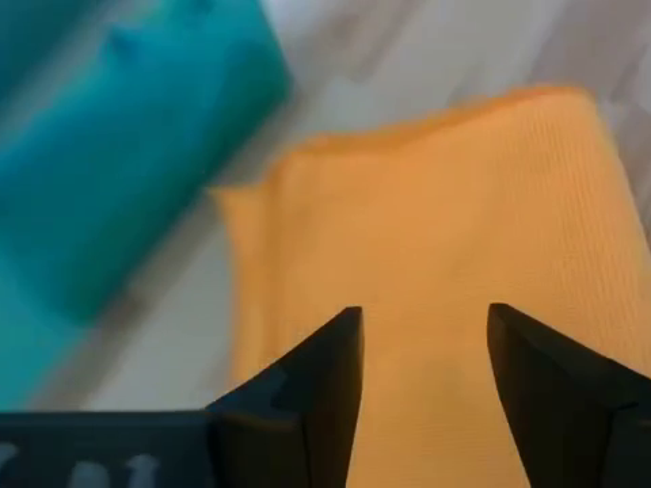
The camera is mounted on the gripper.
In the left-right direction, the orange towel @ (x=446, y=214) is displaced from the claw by 1.4 centimeters to the right.
